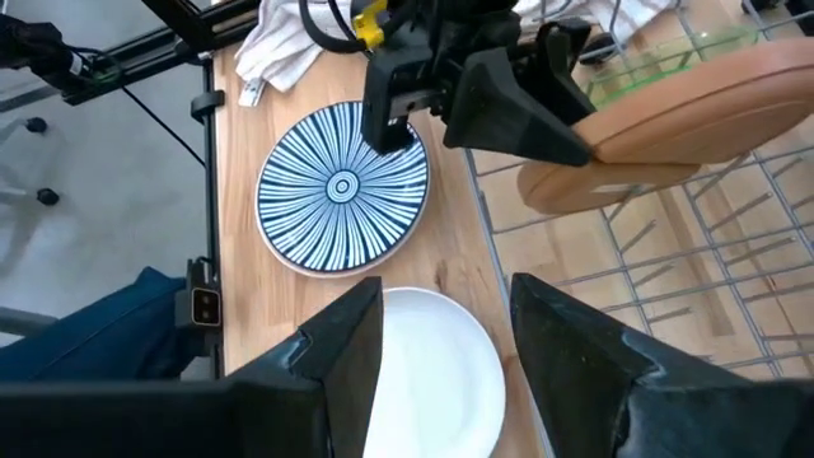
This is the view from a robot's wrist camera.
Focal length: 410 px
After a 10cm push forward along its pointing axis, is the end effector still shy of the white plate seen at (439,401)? Yes
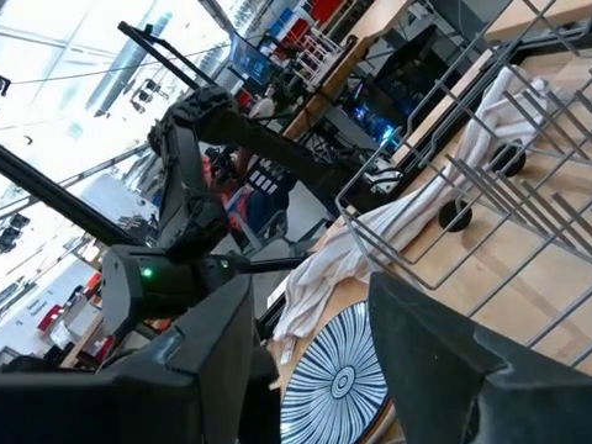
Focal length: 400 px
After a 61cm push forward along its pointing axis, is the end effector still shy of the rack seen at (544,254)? No
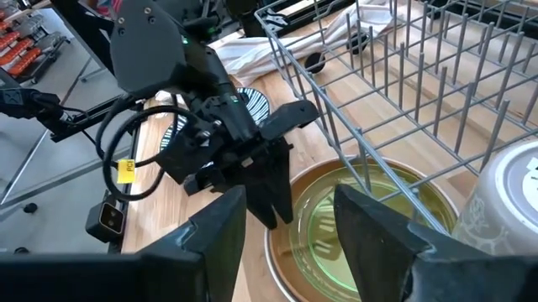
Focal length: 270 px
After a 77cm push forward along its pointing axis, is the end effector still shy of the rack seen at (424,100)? No
